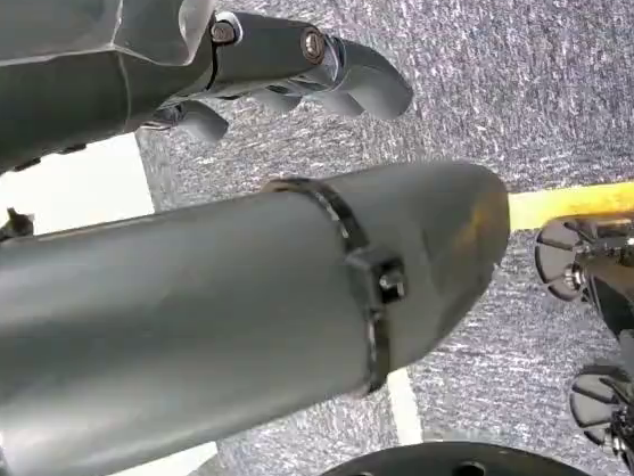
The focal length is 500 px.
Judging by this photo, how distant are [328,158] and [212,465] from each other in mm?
750

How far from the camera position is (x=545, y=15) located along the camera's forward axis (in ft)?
1.591

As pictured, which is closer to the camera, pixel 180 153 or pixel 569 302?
pixel 569 302

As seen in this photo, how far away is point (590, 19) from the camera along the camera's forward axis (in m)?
0.465

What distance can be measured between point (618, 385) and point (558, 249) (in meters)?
0.145

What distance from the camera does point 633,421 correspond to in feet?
1.579

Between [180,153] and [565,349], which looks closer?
[565,349]

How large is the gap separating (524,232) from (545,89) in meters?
0.148

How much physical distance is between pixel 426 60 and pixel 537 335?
329 mm

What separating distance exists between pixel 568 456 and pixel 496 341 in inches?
5.75

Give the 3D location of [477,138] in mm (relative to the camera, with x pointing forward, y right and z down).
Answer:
(550, 173, -108)

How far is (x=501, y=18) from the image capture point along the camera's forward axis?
0.508 metres

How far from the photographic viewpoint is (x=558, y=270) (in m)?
0.523

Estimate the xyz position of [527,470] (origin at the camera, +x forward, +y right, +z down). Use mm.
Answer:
(131, 53, 59)

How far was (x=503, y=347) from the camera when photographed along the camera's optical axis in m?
0.593

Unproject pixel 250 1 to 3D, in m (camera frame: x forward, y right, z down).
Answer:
(0.688, -0.094, -0.334)

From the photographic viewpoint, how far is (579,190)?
50.2 cm

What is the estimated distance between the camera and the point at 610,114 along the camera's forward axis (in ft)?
1.551

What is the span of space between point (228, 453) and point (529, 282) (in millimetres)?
732

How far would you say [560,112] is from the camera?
1.632ft

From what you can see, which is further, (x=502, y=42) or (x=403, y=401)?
(x=403, y=401)
